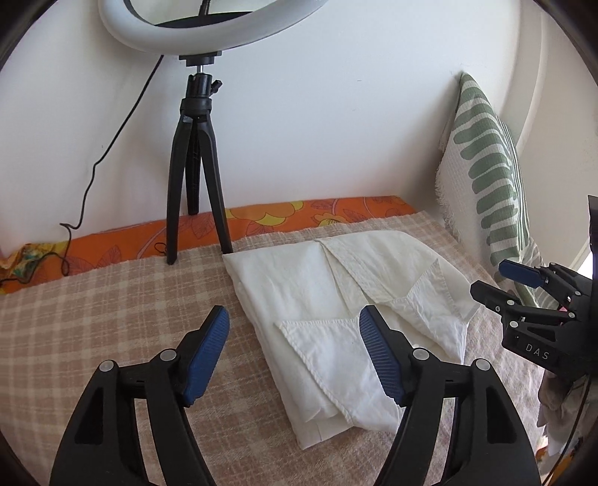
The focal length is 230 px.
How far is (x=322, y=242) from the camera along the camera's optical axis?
0.268 metres

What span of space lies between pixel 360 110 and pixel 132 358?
447mm

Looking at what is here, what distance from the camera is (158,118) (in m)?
0.200

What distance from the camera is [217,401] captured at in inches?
5.75

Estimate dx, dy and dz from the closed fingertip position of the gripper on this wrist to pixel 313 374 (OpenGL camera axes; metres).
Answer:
(0.013, -0.052, -0.011)

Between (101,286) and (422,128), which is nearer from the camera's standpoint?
(101,286)

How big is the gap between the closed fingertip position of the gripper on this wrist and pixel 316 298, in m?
0.075

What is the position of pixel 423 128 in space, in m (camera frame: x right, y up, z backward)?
(0.292, 0.274, -0.412)

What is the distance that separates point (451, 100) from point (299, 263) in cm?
56.5

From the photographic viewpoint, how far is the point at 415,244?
10.57 inches

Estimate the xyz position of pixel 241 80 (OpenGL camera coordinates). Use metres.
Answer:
(-0.065, 0.202, -0.217)

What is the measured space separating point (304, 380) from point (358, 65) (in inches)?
15.63

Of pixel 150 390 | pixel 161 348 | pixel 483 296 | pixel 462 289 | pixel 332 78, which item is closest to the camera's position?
pixel 150 390

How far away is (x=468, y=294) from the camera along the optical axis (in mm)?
208

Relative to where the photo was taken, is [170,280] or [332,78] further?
[332,78]

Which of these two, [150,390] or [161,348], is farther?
[161,348]

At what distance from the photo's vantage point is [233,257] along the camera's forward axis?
0.755 feet

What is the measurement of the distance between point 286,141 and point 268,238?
5.71 inches

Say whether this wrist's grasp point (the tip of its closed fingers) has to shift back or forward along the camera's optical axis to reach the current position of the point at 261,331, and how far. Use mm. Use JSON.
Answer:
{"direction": "forward", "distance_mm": 34}

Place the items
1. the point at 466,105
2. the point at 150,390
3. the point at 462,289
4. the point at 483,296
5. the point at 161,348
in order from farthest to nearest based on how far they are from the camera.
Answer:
the point at 466,105, the point at 462,289, the point at 161,348, the point at 483,296, the point at 150,390

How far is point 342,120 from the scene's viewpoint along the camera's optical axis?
1.057ft

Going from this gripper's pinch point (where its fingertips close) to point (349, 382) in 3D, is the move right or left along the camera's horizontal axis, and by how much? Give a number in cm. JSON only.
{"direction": "right", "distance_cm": 4.0}

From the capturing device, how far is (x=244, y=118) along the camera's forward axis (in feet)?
0.839

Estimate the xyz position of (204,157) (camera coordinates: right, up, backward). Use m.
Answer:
(-0.089, 0.089, -0.200)

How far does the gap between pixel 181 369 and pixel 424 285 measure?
9.53 inches

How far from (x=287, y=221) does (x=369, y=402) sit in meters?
0.272

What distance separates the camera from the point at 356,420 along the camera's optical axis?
12.5 cm
